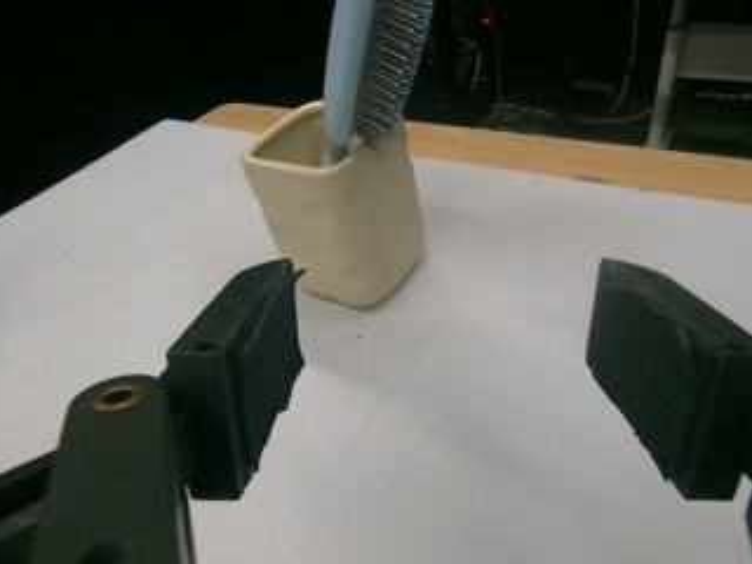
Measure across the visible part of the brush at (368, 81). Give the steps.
Physical span ≈ 4.4 cm
Edges: (324, 75), (410, 88)
Span in the image = √((410 − 324)² + (88 − 75)²) = 87 px
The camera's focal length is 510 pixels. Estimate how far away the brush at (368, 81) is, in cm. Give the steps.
Depth = focal length × physical span / span in the image = 510 × 4.4 / 87 = 25.8 cm
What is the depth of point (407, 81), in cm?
25.9
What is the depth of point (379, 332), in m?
0.321
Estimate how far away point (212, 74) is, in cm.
149.9
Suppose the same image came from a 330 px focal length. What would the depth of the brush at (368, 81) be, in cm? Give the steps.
Depth = focal length × physical span / span in the image = 330 × 4.4 / 87 = 16.7 cm
